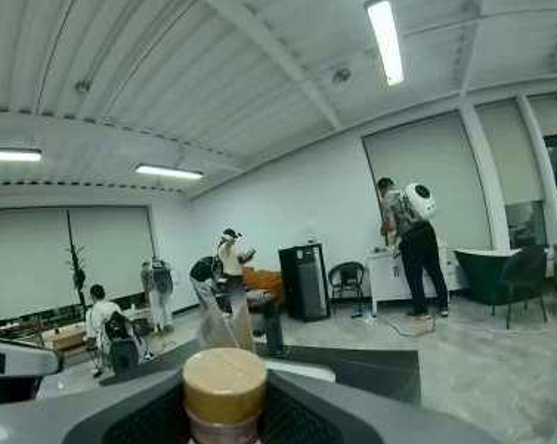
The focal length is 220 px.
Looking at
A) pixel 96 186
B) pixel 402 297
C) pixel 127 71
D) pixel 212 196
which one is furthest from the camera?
pixel 212 196

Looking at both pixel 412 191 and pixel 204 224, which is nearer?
pixel 412 191

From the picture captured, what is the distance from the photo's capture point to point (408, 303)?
9.113ft

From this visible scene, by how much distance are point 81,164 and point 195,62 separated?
93.09 inches

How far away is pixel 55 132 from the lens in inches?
62.52

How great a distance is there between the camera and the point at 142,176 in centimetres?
374.2

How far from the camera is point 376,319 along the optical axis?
8.112ft

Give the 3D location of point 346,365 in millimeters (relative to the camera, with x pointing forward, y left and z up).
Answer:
(478, -180, -339)

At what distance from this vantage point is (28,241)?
2.334 meters

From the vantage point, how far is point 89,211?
11.091 ft

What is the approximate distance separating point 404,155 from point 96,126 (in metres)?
4.011

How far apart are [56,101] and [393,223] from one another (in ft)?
11.844

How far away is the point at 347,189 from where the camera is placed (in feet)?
11.725

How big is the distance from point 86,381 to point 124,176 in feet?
11.137

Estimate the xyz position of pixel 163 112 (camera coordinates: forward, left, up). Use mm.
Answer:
(2302, 1256, 1313)

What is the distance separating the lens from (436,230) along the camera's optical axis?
9.668ft

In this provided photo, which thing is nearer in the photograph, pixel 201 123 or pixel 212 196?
pixel 201 123

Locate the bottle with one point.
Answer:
(225, 401)
